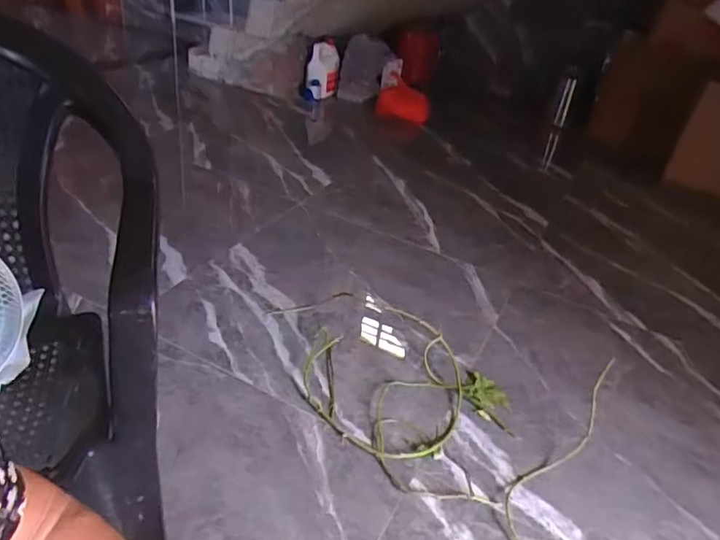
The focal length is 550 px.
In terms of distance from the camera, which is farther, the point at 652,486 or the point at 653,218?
the point at 653,218

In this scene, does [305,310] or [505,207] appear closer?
[305,310]

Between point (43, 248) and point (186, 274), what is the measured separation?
49.9 centimetres

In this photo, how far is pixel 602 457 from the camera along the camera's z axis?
3.565ft

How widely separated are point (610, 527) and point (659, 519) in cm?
11.8

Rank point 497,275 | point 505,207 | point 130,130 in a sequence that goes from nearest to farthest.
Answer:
point 130,130 → point 497,275 → point 505,207

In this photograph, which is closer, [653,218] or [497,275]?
[497,275]

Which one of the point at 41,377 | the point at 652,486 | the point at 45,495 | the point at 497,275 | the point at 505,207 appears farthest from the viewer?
the point at 505,207

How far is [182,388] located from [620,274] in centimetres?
117.1

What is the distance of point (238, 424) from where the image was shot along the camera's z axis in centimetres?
102.3

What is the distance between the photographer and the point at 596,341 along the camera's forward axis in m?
1.295

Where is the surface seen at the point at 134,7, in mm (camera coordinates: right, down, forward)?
(-817, -950, 1999)

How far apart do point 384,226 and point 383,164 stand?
21.7cm

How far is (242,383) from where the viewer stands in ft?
3.582

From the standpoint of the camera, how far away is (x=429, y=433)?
3.465 feet

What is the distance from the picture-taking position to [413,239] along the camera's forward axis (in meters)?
1.380

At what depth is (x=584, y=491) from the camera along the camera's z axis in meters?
1.016

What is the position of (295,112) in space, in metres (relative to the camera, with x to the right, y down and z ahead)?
(-0.186, -0.456, 1.600)

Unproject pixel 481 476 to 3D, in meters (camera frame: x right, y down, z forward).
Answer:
(0.223, 0.380, 1.014)

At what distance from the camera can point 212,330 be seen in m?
1.167

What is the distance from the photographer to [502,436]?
3.547ft

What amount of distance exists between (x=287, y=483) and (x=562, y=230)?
103.1cm

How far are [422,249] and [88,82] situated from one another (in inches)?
34.76
